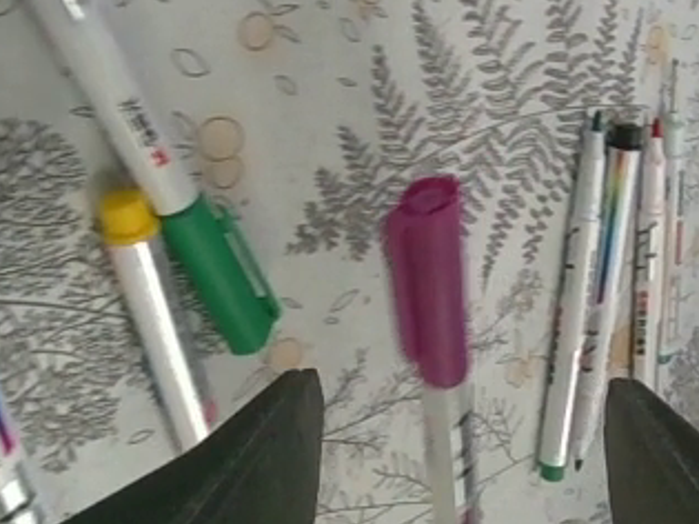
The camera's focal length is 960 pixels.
Q: The point at (598, 309) closer than 20 centimetres to the lens? Answer yes or no.
A: No.
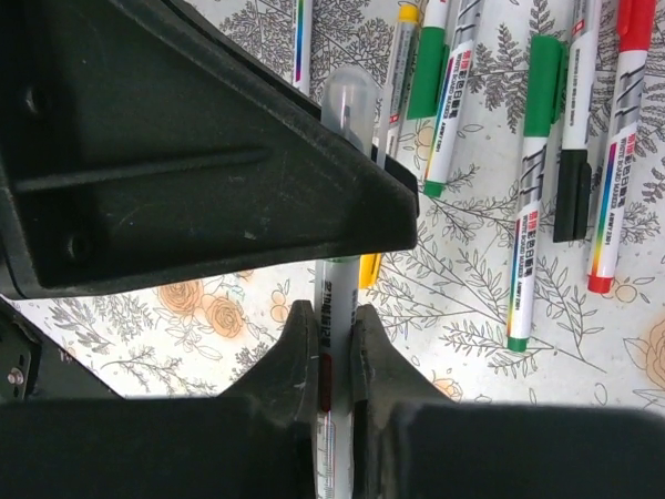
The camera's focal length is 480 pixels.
Q: The point at (500, 397) closer than 50 centimetres to the lens? Answer yes or no.
A: Yes.
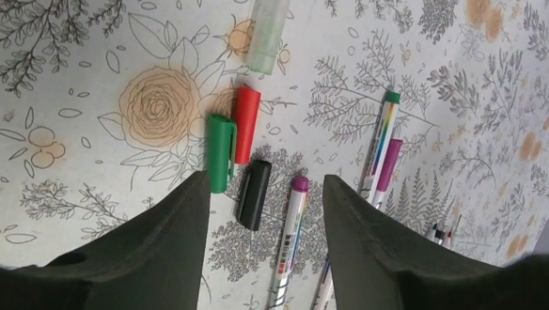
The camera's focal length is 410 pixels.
Q: The point at (483, 202) closer than 32 centimetres to the lens? Answer yes or no.
A: No.
